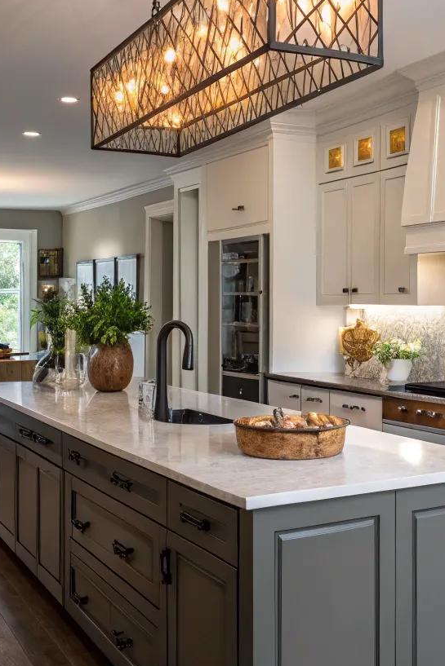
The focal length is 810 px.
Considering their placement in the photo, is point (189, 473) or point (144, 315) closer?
point (189, 473)

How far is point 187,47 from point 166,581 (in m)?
1.65

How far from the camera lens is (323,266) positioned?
571 cm

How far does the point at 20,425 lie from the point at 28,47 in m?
2.00

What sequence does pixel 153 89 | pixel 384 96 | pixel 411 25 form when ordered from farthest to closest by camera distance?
pixel 384 96 → pixel 411 25 → pixel 153 89

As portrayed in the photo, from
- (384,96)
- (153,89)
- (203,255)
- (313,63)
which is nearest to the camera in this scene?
(313,63)

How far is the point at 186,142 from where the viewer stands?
3668 millimetres

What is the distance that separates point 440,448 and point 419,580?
0.53 metres

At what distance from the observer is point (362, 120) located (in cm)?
528

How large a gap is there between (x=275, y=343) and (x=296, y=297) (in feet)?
1.21

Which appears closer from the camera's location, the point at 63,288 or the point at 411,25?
the point at 411,25

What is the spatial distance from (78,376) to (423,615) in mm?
2571

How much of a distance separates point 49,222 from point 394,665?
10670 mm

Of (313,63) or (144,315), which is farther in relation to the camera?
(144,315)

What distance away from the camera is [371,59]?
196cm

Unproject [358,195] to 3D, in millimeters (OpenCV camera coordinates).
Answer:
(906, -925, 5334)

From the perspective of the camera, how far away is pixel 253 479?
2.12 m

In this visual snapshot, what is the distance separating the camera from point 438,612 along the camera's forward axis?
2239 millimetres

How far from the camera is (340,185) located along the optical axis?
551cm

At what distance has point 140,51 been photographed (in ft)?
9.13

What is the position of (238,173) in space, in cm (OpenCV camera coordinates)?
(12, -122, 606)

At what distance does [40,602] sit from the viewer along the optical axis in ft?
12.4

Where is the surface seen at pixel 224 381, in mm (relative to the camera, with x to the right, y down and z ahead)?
(21, 373, 6267)
